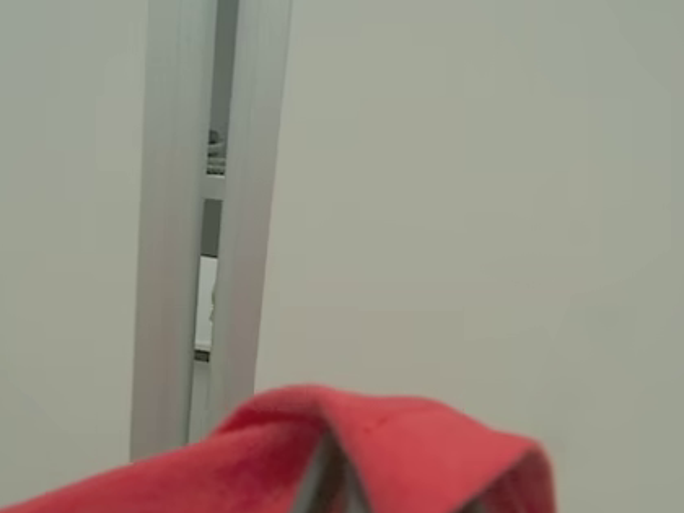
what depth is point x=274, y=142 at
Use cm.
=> 53.7 centimeters
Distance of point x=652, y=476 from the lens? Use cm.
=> 51.3 centimeters
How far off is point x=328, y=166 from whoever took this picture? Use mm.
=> 533 millimeters
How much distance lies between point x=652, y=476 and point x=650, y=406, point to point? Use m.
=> 0.048 meters
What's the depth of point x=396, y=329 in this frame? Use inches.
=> 21.0 inches
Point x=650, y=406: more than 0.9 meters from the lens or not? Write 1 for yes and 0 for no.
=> 0
